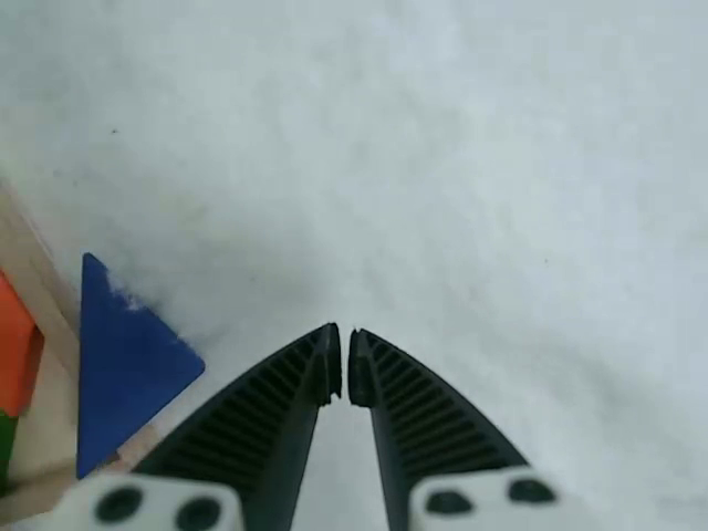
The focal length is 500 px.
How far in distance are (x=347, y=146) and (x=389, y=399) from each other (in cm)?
8.2

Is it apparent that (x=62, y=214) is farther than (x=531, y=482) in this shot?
Yes

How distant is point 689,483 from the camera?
178mm

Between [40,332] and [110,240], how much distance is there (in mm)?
39

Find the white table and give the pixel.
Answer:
(465, 167)

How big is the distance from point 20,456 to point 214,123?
5.59 inches

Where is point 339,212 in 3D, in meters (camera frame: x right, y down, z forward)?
(-0.003, -0.014, 0.161)

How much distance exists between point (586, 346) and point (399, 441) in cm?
10.5

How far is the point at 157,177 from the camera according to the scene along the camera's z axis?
160mm

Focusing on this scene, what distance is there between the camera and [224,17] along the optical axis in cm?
14.5

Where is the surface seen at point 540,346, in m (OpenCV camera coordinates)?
(0.065, 0.030, 0.170)

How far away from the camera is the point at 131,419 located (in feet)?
0.586

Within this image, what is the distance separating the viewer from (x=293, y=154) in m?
0.157

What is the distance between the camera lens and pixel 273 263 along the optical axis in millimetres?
167

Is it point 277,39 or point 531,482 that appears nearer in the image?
point 531,482

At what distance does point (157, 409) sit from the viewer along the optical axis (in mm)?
178

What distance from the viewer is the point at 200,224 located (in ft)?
0.538

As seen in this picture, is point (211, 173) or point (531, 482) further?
point (211, 173)
